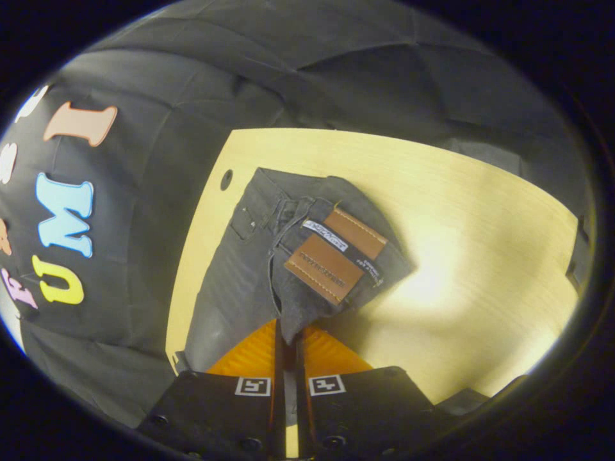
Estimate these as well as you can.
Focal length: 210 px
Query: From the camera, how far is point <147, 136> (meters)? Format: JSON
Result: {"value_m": 0.340}
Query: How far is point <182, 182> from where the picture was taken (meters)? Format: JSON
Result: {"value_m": 0.461}
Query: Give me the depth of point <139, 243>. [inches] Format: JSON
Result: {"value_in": 17.9}
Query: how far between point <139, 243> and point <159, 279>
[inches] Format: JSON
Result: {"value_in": 6.6}
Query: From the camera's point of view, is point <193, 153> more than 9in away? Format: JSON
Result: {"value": true}
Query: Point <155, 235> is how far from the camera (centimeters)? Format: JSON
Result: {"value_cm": 47.7}
